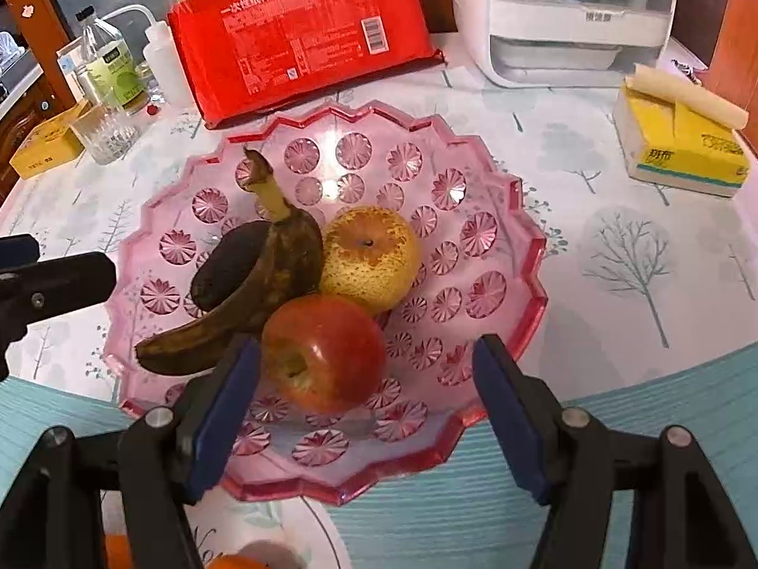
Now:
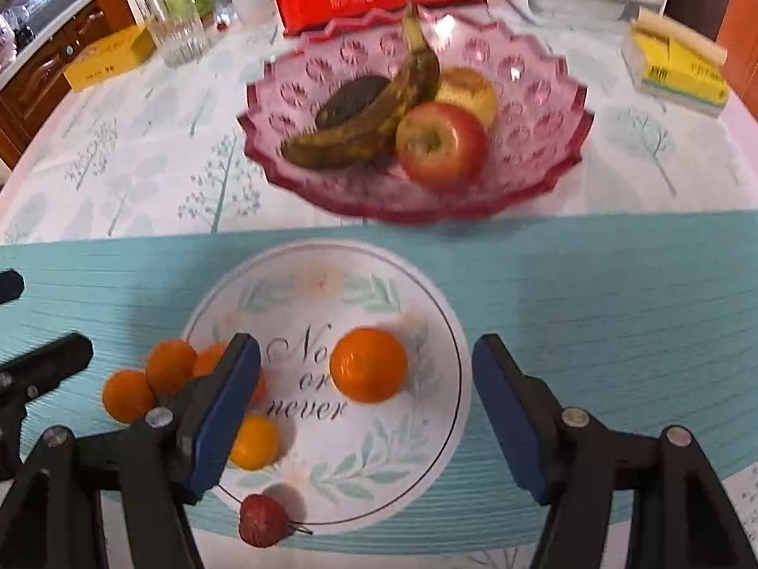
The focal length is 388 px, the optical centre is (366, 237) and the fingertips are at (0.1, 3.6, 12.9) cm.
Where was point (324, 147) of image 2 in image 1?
[179, 353]
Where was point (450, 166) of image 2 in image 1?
[319, 401]
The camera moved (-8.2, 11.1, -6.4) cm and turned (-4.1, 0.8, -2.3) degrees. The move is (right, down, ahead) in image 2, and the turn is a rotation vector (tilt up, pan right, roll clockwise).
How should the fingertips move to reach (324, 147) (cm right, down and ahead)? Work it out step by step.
Match in image 1: (179, 353)
Lens distortion: too large to triangulate
Estimated depth ≈ 26.2 cm
Right of the camera = (x - centre x) · depth / focal length = (324 - 366) · 26.2 / 388 = -2.8 cm
Down from the camera = (y - centre y) · depth / focal length = (147 - 237) · 26.2 / 388 = -6.1 cm
From the fingertips = (right, down, depth) - fingertips = (-2.8, -6.1, 26.2) - (0.1, 3.6, 12.9) = (-2.9, -9.7, 13.3) cm
If I closed now, would that point be between the fingertips? no
